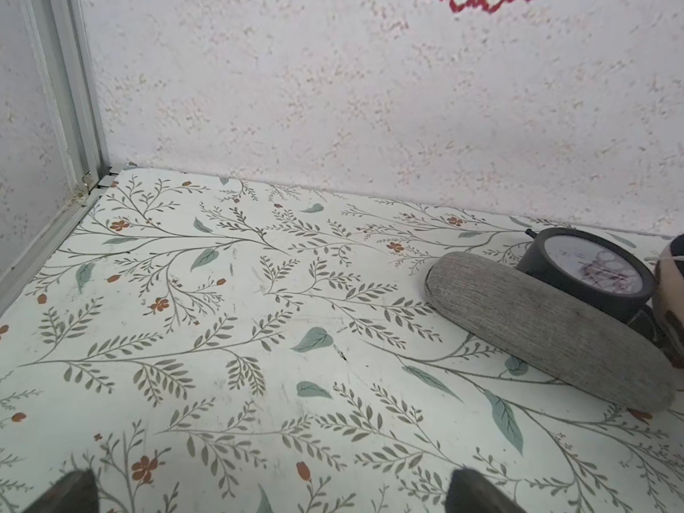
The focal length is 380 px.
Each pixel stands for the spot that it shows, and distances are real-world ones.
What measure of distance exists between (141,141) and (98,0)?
135 mm

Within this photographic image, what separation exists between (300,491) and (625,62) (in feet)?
1.529

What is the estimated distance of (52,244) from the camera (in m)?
0.303

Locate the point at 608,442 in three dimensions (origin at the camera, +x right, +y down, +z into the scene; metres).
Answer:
(0.158, 0.107, 0.253)

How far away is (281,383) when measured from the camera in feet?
0.770

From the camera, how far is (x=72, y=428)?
0.186 m

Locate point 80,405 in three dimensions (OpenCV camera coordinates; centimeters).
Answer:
(-15.3, 8.1, 19.6)

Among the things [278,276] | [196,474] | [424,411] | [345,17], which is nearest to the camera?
[196,474]

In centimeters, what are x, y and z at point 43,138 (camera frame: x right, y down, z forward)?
(-28.9, -10.8, 33.0)

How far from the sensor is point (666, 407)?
0.840 ft

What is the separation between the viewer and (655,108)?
0.444 m

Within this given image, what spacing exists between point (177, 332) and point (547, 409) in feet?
0.815

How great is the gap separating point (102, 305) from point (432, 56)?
0.381 meters

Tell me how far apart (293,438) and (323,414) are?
0.023 m

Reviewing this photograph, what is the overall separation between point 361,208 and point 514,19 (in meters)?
0.213

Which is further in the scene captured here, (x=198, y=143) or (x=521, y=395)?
(x=198, y=143)

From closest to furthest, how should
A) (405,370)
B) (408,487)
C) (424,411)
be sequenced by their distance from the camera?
1. (408,487)
2. (424,411)
3. (405,370)

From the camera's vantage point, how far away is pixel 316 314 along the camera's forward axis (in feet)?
0.931

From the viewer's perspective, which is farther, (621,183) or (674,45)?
(621,183)

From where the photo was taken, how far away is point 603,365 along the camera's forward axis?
0.264m

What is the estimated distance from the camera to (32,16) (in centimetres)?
30.3

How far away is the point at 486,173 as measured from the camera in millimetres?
480

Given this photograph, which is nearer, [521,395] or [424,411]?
[424,411]
